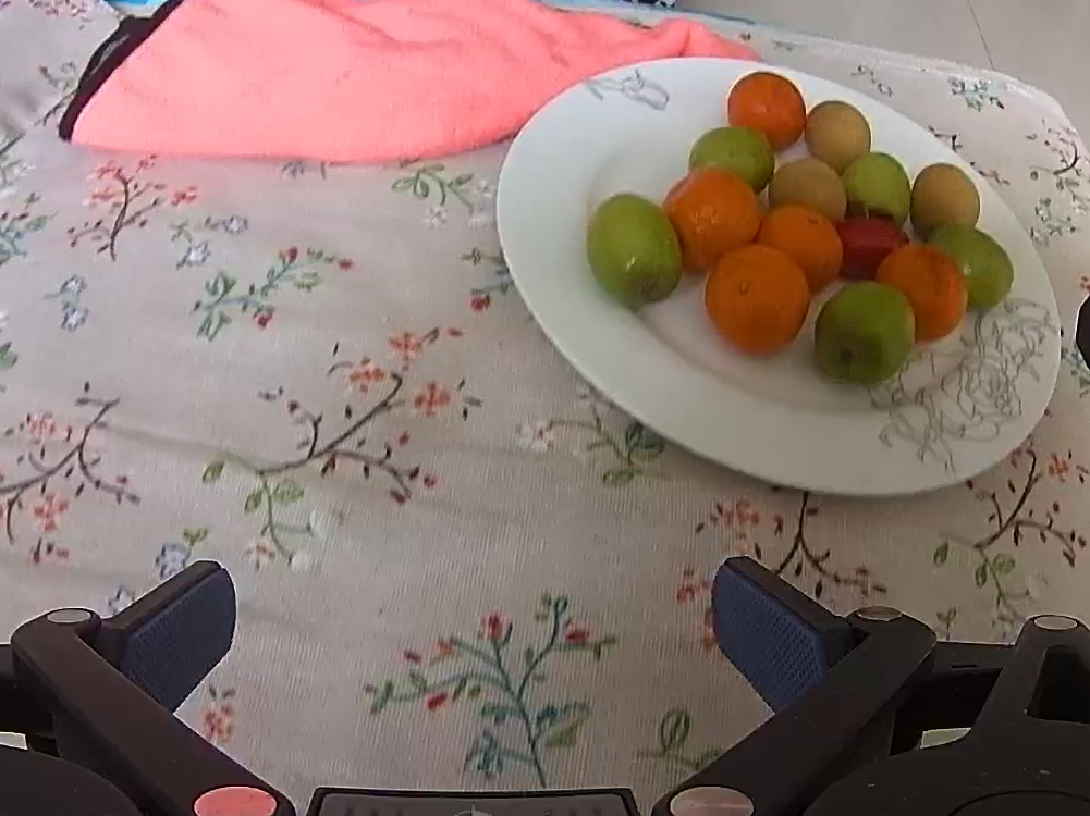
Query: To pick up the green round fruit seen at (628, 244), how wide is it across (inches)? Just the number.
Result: 1.1
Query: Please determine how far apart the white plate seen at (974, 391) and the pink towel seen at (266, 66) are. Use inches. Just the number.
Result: 11.4
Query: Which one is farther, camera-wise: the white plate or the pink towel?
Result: pink towel
